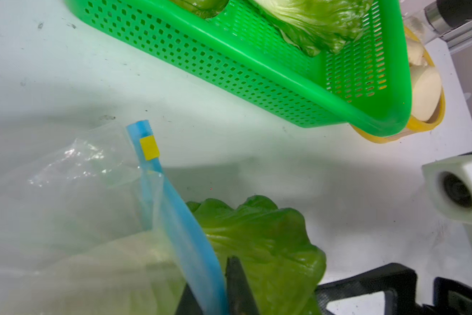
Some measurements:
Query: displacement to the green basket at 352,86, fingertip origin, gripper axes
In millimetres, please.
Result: The move is 170 mm right, 1 mm up and 225 mm forward.
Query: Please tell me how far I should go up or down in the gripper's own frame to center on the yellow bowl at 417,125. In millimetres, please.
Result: In the tool frame, the vertical correction needed to align with the yellow bowl at 417,125 is 46 mm down.
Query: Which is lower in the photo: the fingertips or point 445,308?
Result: Point 445,308 is lower in the photo.
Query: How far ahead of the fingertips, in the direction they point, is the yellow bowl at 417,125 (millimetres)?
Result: Around 220 mm to go.
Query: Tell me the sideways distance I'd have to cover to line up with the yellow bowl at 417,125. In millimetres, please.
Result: 264 mm right, more or less.
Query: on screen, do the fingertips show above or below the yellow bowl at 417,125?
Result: In the photo, the fingertips are below the yellow bowl at 417,125.
